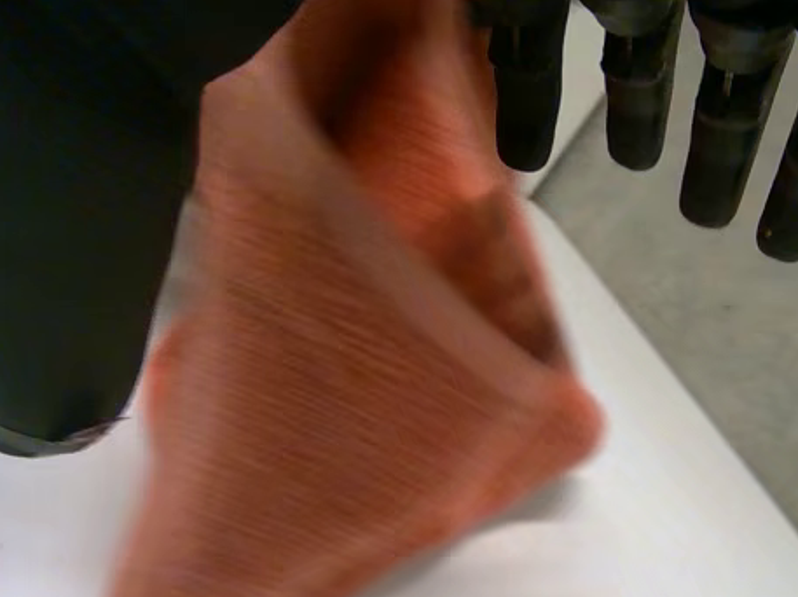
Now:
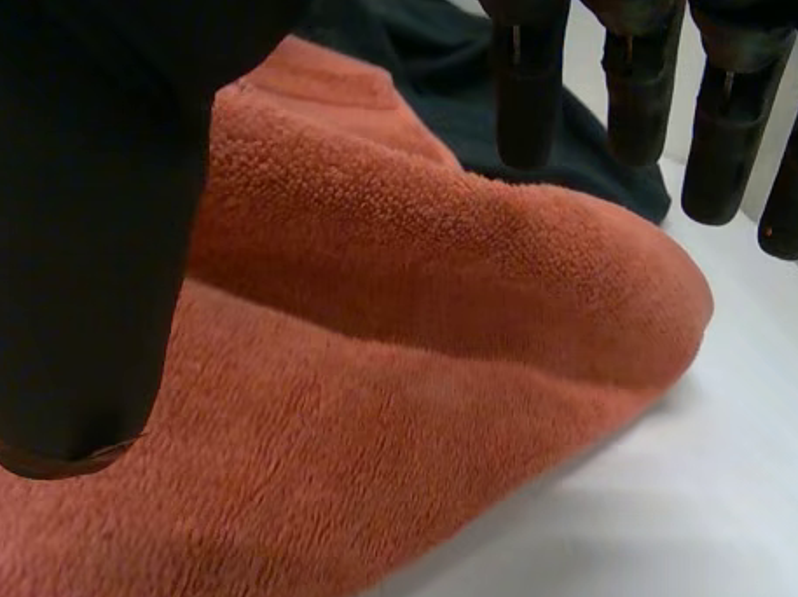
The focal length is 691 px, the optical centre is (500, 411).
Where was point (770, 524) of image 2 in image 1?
[577, 516]
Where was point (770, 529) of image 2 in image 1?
[576, 519]
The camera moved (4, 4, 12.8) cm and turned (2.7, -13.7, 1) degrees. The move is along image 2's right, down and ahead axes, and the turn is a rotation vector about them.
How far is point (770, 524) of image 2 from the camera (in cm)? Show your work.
Same point in image 1: (577, 516)
Lens distortion: small
Without the rotation = (577, 516) rotated by (-2.7, 13.7, -1) degrees = (756, 554)
Shift in y = 554 − 524 = 30 px
Pixels from centre = 554 − 411 = 143 px
Depth = (focal length × move down − pixels from centre × move ahead) ÷ shift = (691 × 4 − 143 × 12.8) ÷ 30 = (2764 − 1830.4) ÷ 30 = 933.6 ÷ 30 = 31.1 cm
